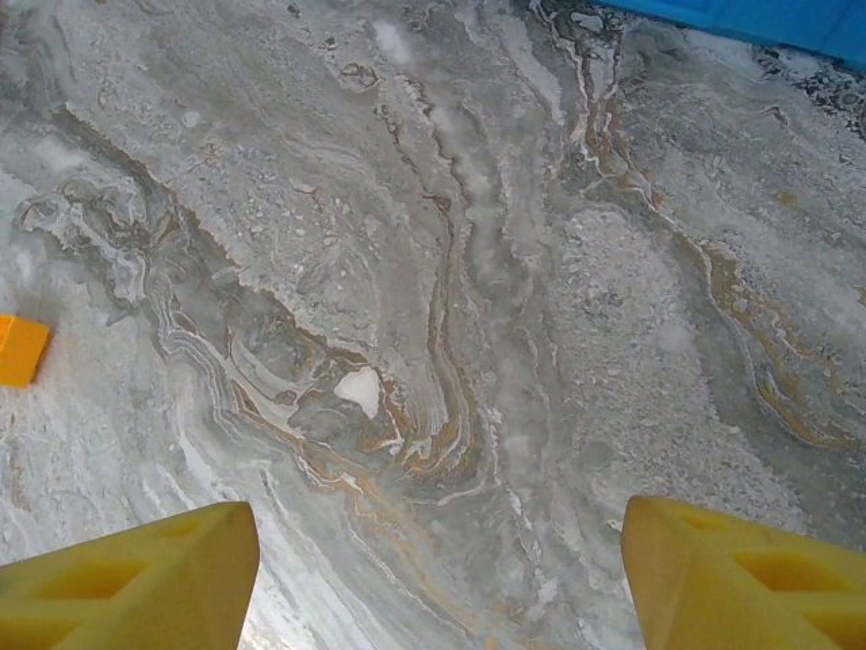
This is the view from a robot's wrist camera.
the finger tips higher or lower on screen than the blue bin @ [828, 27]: lower
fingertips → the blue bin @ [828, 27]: 9 inches
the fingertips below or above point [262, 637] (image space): above
